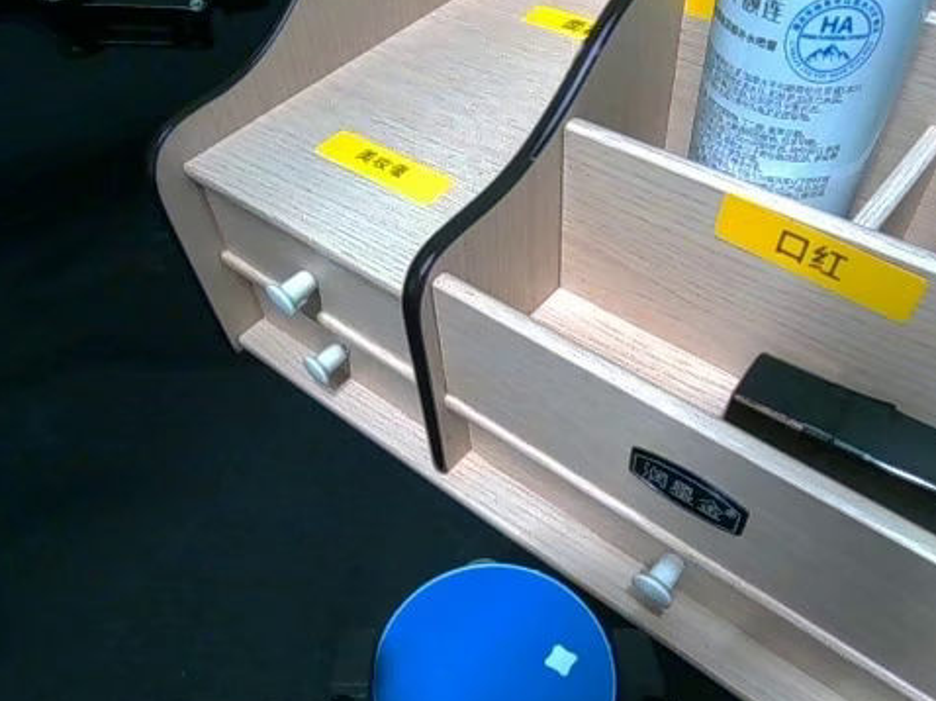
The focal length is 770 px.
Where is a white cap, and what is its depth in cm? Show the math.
Position in the image: (815, 61)
Opposite edges: (716, 15), (904, 83)
Size in pixels = √((904 - 716)² + (83 - 15)²) = 200 px
Real size ≈ 4.4 cm
Depth = focal length × real size / size in pixels = 770 × 4.4 / 200 = 16.9 cm
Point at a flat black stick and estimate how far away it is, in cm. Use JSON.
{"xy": [905, 461], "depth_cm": 18.2}
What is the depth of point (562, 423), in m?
0.198
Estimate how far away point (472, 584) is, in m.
0.164
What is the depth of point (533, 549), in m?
0.244
